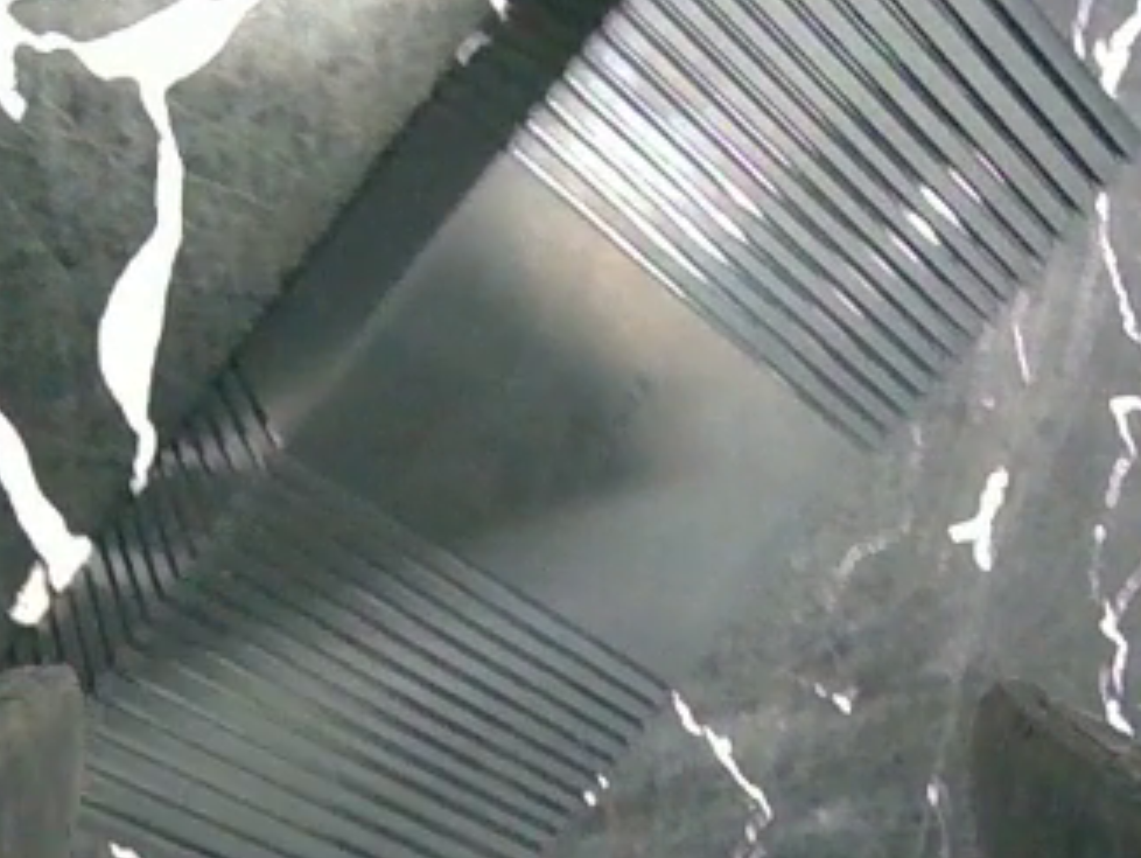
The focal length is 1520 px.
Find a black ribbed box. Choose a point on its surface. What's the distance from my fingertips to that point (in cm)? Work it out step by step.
Where the fingertips would meet: at (519, 710), depth ≈ 14.9 cm
Black ribbed box: at (708, 208), depth ≈ 16.5 cm
Ahead = object depth - fingertip depth = 16.5 - 14.9 = 1.6 cm
Right of the fingertips ≈ 2.0 cm
Down from the fingertips ≈ -5.3 cm
Straight-line distance = √(ahead² + right² + down²) = √(1.6² + 2.0² + (-5.3)²) = 5.9 cm
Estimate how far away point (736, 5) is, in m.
0.156
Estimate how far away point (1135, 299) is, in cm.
22.7
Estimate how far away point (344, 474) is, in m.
0.163
